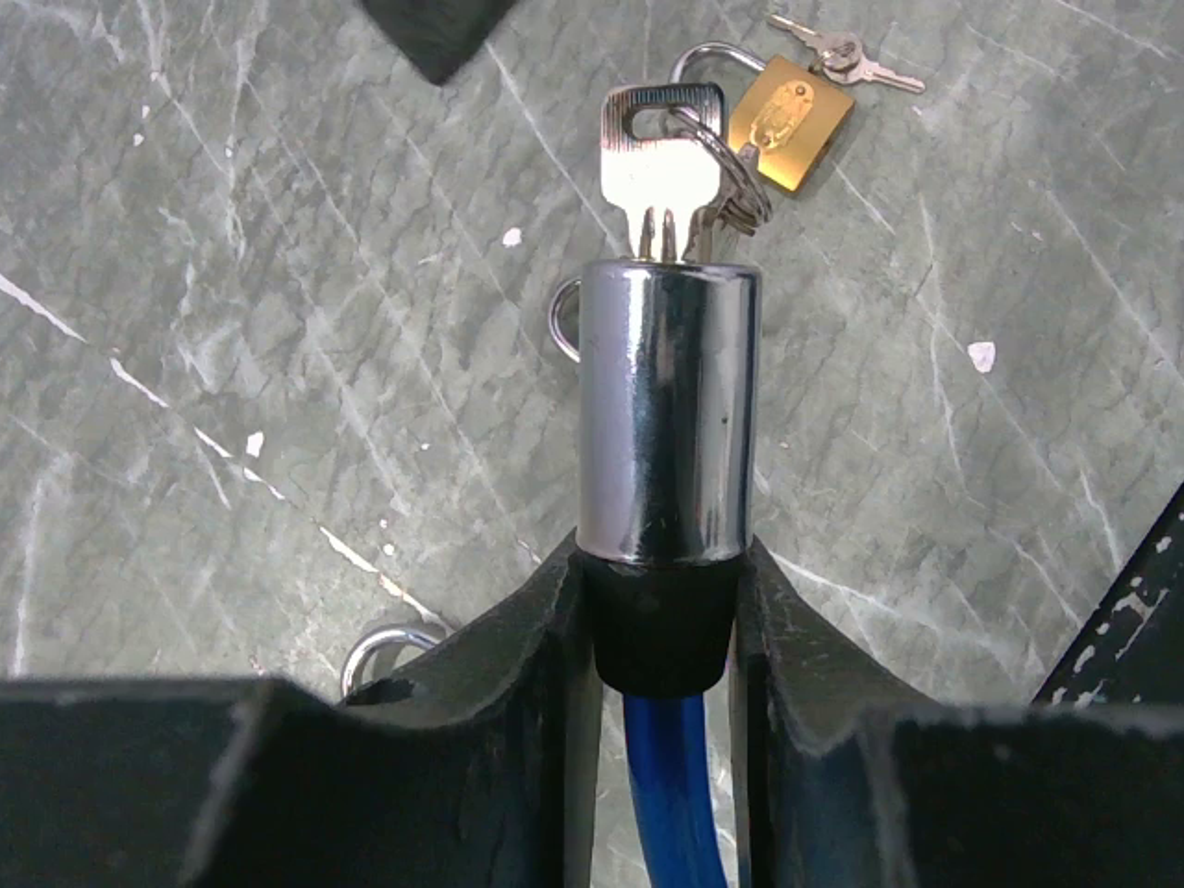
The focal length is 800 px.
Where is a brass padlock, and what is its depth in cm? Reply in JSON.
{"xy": [789, 115], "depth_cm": 25.5}
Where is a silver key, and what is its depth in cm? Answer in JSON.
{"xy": [659, 171], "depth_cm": 11.0}
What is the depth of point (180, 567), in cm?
26.9
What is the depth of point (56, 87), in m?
0.290
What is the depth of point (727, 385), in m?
0.106
